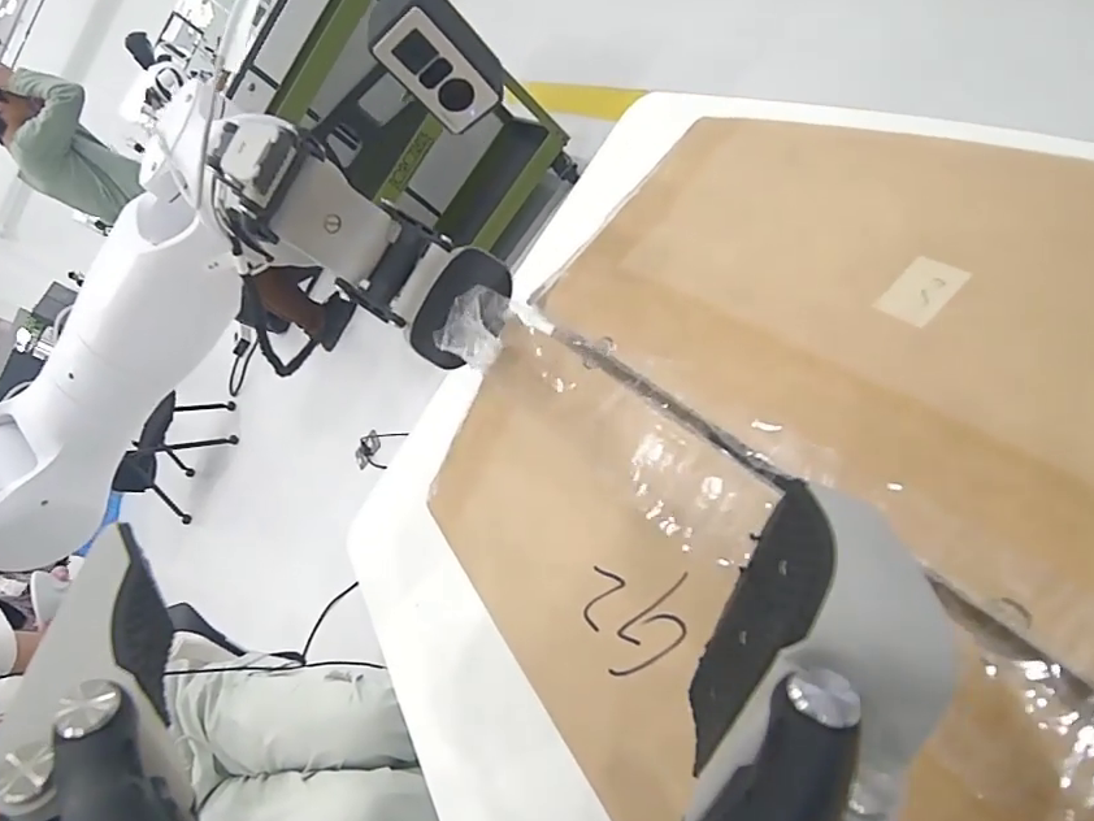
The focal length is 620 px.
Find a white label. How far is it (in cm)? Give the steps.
Position in the image: (927, 286)
Endpoints: (897, 318), (945, 265)
Size in pixels = √((945 - 897)² + (318 - 265)²) = 72 px
Physical size ≈ 2.1 cm
Distance from the camera = focal length × physical size / size in pixels = 620 × 2.1 / 72 = 18.1 cm
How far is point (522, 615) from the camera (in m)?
0.272
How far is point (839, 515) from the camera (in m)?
0.087
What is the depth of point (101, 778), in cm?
7.0
